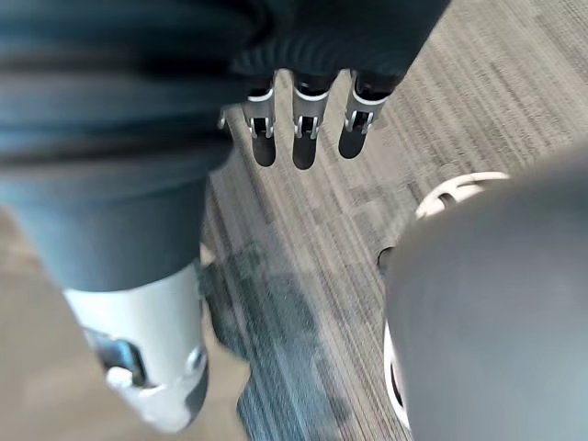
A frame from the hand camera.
1. Is the separation between the spot at (x=179, y=374) and the camera under 190 millimeters?
Yes
2. Is the separation between the spot at (x=324, y=183) and the camera under 300 millimeters?
No
3. Is the separation between the spot at (x=453, y=116) and the camera under 300 millimeters?
No
4. Is the separation between the spot at (x=475, y=405) and the camera under 300 millimeters?
Yes
5. Is the separation between the spot at (x=455, y=392) and the camera under 50 millimeters?
No
